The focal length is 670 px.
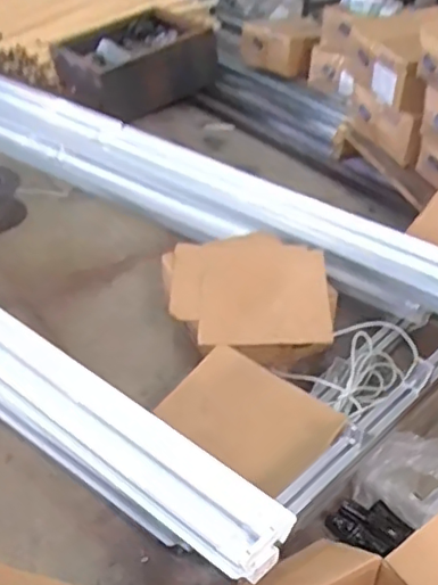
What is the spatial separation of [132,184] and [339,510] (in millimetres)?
1262

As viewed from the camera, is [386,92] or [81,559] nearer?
[81,559]

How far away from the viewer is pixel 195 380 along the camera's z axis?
1.181 m

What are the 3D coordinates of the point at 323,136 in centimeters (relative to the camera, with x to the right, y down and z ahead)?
(39.4, -57.0, 256.9)

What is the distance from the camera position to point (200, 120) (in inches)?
108.00

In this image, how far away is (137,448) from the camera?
105.0cm

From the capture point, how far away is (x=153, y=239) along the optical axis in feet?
6.328

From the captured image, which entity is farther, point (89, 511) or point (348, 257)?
point (348, 257)

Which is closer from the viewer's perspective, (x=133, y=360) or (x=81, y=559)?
(x=81, y=559)

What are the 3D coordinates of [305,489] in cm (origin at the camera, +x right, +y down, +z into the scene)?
(12.9, 29.5, 95.8)

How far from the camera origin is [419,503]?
99.0 cm

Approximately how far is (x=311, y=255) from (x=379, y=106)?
0.692 metres

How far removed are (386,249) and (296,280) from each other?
0.211 meters

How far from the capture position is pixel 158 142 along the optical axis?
78.46 inches

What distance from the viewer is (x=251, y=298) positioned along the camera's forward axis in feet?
4.490

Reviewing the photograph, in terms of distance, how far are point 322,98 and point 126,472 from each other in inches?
74.78

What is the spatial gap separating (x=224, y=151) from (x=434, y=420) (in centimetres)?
156.0

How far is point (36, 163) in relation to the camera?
242.6cm

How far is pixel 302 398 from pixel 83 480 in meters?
0.407

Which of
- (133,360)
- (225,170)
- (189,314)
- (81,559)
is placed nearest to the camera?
(81,559)

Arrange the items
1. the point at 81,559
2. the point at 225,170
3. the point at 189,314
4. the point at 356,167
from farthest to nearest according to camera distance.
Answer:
1. the point at 356,167
2. the point at 225,170
3. the point at 189,314
4. the point at 81,559

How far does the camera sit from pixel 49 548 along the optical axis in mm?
1078

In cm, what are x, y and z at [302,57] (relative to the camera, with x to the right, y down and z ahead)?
(33.6, -91.9, 279.8)
